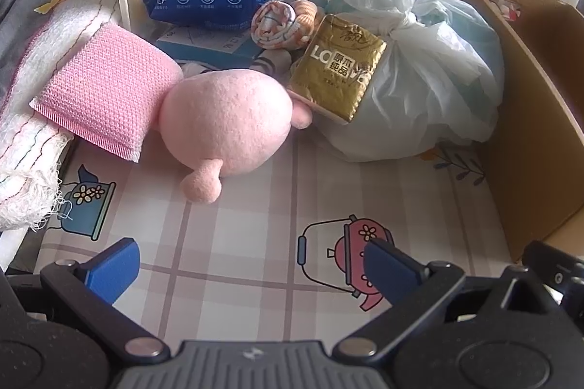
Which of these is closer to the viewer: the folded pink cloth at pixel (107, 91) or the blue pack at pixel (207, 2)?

folded pink cloth

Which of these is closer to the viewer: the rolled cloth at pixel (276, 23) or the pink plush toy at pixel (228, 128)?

pink plush toy

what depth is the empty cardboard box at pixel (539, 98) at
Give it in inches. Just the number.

8.9

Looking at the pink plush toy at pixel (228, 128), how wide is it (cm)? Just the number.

9.2

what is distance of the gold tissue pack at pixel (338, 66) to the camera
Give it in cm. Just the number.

26.4

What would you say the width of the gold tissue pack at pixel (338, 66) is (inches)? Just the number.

2.2

